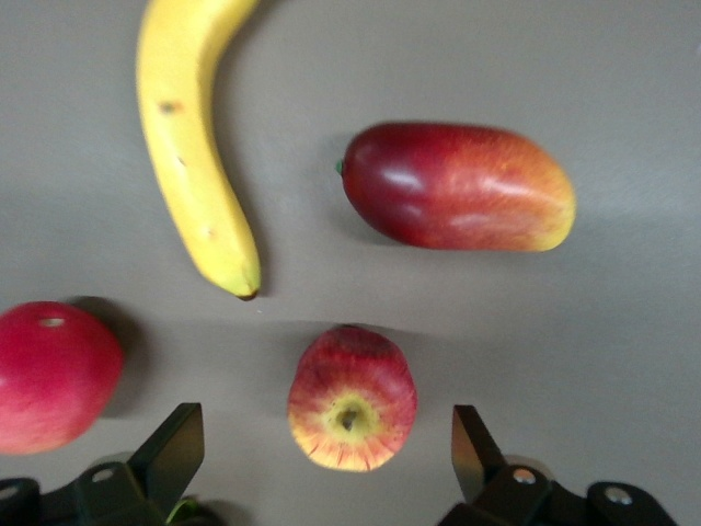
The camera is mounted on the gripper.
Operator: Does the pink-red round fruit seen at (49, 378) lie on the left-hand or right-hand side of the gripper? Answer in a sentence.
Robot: Horizontally, the pink-red round fruit seen at (49, 378) is offset from the gripper to the left.
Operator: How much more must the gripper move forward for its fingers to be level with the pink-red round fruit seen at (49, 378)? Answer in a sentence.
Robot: The approach-axis offset between the TCP and the pink-red round fruit seen at (49, 378) is 0.045 m.
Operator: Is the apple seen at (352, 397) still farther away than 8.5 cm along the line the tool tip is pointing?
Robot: no
